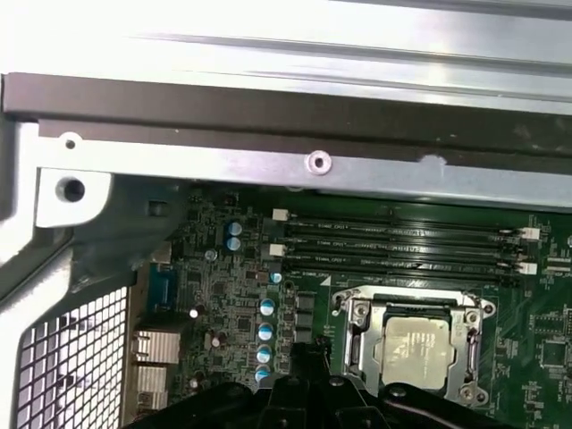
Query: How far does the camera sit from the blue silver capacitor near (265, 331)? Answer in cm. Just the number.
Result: 21.3
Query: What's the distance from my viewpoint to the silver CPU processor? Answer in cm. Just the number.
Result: 21.5
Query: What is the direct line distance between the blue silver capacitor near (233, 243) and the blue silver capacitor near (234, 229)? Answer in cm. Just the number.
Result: 0.9
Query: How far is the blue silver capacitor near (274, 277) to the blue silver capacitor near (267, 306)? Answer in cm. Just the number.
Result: 1.8
